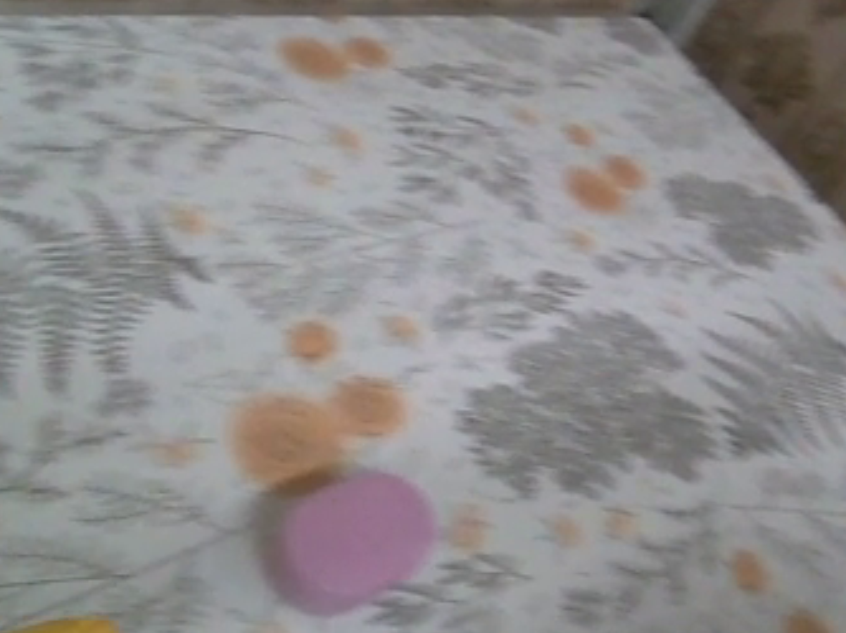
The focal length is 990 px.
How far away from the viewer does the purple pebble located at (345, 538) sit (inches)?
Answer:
The camera is 13.5 inches from the purple pebble located at (345, 538).
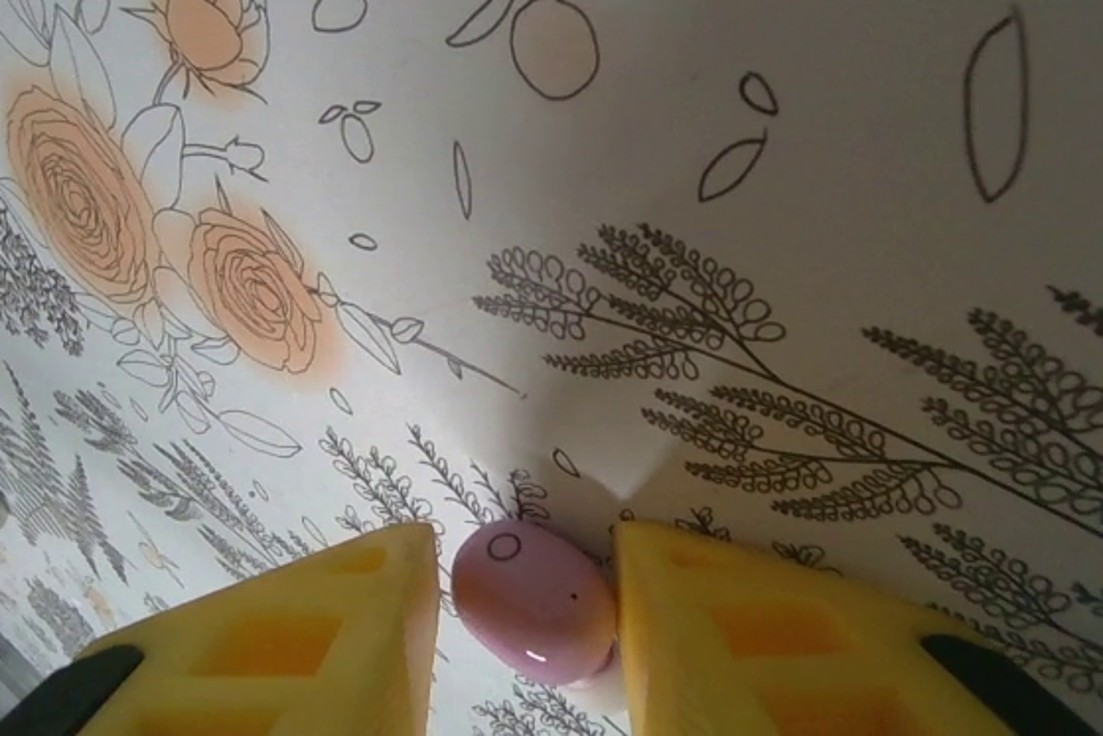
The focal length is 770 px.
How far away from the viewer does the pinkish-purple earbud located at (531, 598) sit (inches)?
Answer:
The camera is 3.5 inches from the pinkish-purple earbud located at (531, 598).
